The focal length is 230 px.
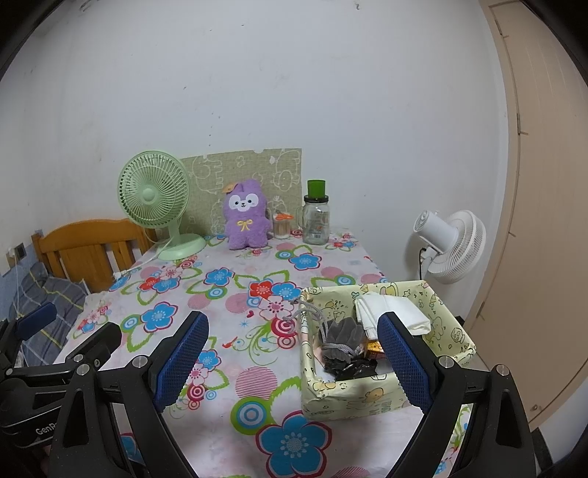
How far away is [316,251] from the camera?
24.86 inches

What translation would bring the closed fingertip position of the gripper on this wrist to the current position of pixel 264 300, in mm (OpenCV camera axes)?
(-56, 59, 308)

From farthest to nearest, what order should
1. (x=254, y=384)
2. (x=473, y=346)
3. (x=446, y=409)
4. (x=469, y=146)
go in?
(x=469, y=146) > (x=254, y=384) > (x=473, y=346) > (x=446, y=409)

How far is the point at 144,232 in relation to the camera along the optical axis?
0.705 metres

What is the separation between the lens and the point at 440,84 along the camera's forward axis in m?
0.566

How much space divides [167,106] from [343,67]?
61.1 cm

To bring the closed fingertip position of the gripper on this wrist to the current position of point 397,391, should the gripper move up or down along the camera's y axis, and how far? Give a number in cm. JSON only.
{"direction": "down", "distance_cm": 10.0}

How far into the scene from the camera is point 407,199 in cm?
77.4

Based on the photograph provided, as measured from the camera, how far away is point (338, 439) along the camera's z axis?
18.9 centimetres

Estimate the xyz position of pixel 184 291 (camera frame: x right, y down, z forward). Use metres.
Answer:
(-0.244, 0.088, 0.467)

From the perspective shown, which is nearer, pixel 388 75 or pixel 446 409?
pixel 446 409

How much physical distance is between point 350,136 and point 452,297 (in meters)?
1.009

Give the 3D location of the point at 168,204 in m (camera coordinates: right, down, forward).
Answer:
(-0.321, -0.123, 0.516)

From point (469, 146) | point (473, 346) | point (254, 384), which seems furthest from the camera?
point (469, 146)

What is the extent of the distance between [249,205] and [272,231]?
0.142 meters

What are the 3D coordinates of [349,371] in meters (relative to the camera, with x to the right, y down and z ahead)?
(0.066, 0.139, 0.231)

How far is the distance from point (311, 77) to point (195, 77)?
38.7cm

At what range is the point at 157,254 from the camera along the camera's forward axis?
24.49 inches

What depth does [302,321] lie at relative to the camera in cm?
24.5

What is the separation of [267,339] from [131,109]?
34.52 inches

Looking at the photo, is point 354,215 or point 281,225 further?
point 354,215

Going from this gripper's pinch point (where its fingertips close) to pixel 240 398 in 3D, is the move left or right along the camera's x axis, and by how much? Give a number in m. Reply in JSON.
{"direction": "left", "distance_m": 0.069}

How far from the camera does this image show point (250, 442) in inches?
7.38

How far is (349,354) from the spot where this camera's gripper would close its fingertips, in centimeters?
14.3

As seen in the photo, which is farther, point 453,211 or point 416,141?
point 453,211

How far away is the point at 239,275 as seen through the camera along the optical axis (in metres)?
0.527

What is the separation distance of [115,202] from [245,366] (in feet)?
2.689
